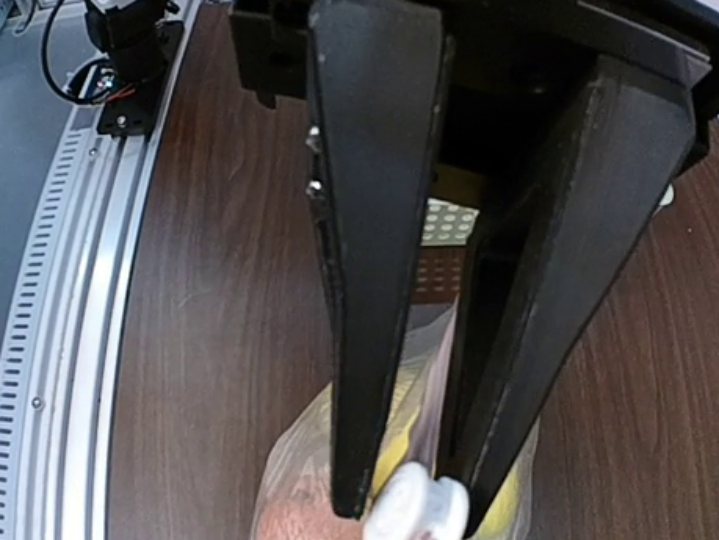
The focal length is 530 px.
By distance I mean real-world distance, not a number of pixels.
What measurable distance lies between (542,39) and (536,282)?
37mm

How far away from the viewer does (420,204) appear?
70 millimetres

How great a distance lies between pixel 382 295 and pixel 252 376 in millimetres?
369

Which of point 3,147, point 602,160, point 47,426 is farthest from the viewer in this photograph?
point 3,147

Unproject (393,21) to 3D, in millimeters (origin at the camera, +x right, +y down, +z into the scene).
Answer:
(5, -34, 68)

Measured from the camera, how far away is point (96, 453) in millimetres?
384

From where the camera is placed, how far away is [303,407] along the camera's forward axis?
409 millimetres

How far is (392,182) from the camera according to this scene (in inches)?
2.76

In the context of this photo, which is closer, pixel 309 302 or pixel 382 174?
pixel 382 174

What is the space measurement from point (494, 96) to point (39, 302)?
0.486 metres

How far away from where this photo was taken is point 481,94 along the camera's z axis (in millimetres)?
94

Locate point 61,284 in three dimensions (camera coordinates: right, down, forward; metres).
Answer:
(-0.283, 0.012, 0.452)

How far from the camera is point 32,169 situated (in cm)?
51.7

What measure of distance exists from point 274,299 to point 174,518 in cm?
20.1

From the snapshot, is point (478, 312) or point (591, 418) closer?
point (478, 312)

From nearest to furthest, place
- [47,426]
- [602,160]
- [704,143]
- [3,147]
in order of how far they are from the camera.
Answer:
[602,160], [704,143], [47,426], [3,147]

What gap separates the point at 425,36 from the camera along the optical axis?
0.224 ft

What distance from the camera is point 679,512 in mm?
364

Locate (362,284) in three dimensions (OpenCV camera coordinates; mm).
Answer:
(0, 2, 72)

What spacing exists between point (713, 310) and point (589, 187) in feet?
1.655

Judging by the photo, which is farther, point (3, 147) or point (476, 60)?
point (3, 147)

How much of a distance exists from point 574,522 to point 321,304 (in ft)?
0.909

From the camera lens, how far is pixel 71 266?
461 millimetres
